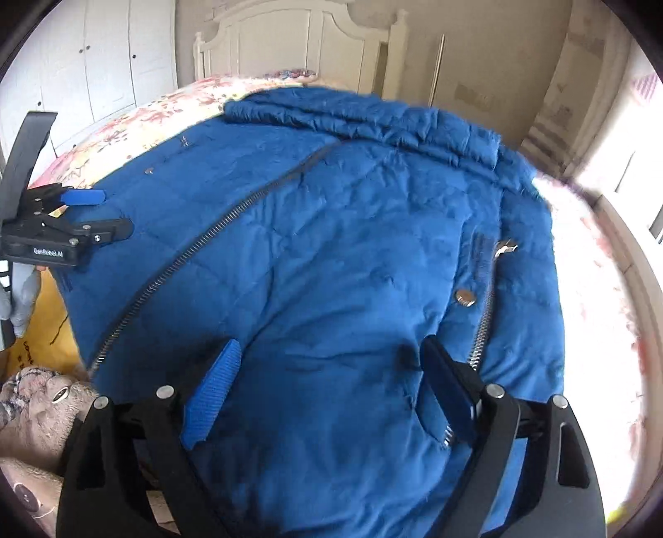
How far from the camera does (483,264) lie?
0.526 ft

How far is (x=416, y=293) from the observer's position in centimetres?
13.4

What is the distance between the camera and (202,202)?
18.1cm

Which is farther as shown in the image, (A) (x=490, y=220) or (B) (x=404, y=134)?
(B) (x=404, y=134)

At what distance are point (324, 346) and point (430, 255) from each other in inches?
3.55

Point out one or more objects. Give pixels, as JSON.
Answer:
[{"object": "white headboard", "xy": [298, 45]}]

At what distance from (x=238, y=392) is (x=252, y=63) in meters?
1.779

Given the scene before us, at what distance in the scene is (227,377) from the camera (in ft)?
0.308

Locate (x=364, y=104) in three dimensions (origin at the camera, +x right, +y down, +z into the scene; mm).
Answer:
(50, -244, 312)

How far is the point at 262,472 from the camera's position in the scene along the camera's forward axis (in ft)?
0.248

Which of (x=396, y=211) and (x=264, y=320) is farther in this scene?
(x=396, y=211)

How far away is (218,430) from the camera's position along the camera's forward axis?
0.290 feet

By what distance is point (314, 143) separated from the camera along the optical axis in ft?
0.874

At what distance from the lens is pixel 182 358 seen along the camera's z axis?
0.106 m

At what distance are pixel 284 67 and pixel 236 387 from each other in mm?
1601

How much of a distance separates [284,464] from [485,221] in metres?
0.228

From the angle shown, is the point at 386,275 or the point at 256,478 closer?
the point at 256,478

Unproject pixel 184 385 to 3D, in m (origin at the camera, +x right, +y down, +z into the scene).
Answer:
(-0.050, 0.038, 0.071)
